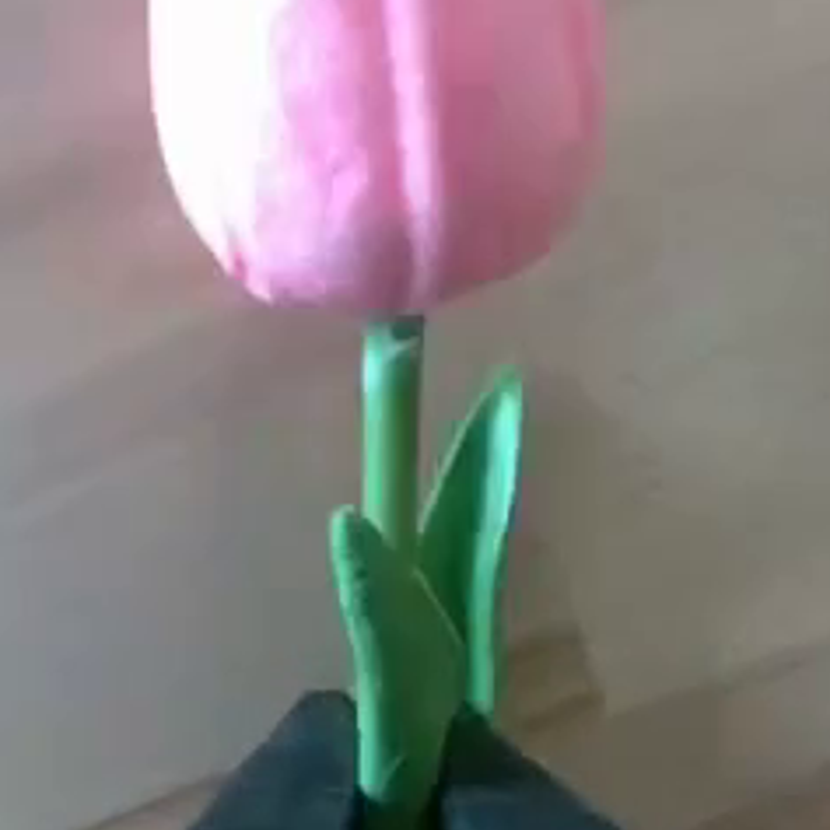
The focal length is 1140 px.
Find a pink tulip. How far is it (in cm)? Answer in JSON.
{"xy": [376, 40], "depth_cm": 7.0}
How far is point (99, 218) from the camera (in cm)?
10.5
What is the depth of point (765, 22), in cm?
10.5
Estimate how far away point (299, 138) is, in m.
0.073
